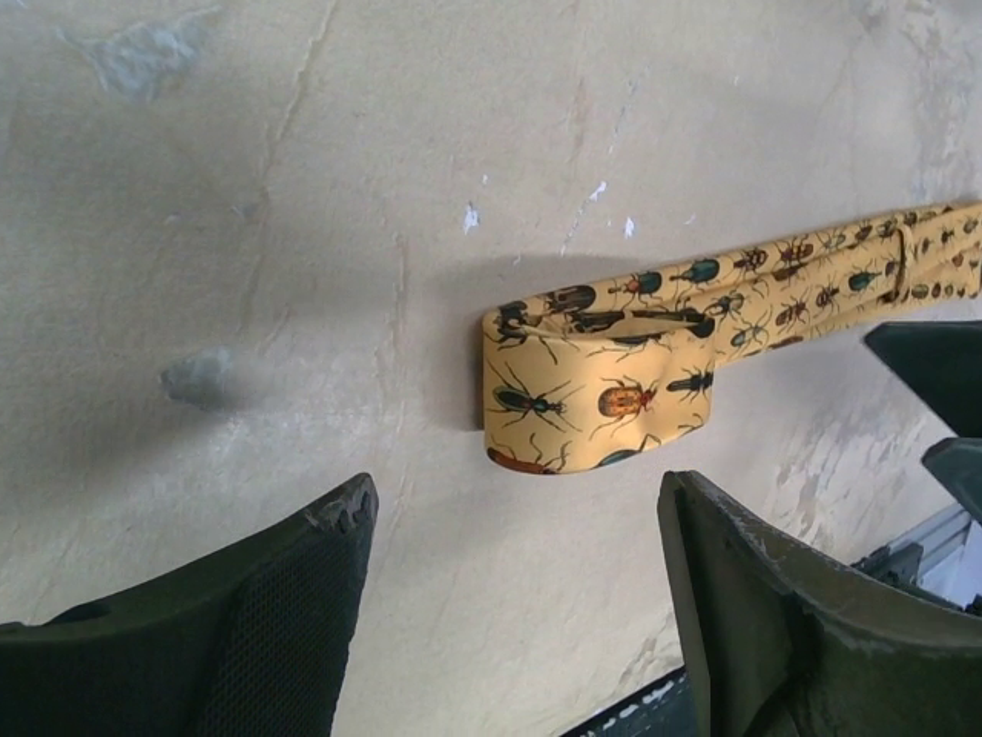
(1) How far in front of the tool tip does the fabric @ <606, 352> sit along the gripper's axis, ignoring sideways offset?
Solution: 51 millimeters
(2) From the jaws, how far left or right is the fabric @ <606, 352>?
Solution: 20 millimeters to the right
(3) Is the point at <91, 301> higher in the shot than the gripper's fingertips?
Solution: yes
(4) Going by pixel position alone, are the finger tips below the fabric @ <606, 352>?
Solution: yes
